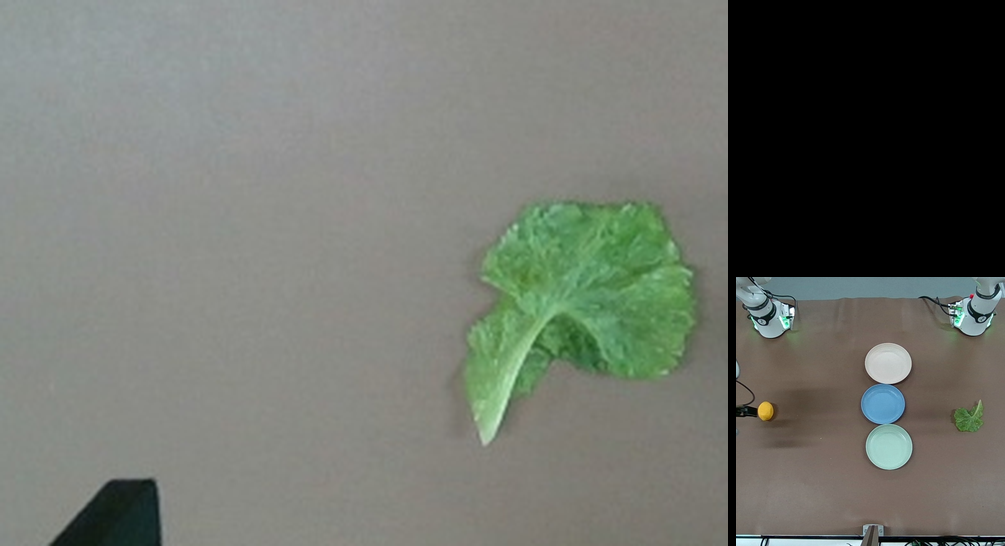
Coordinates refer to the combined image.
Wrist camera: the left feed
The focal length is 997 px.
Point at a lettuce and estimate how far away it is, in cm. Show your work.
Pixel: (580, 309)
Edges: (466, 341), (680, 259)
Apparent span = √((680 - 466)² + (341 - 259)²) = 229 px
Actual span ≈ 14.2 cm
Distance = focal length × actual span / apparent span = 997 × 14.2 / 229 = 61.8 cm
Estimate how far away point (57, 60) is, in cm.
60.9
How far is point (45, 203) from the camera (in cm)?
61.4
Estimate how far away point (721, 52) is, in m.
0.615
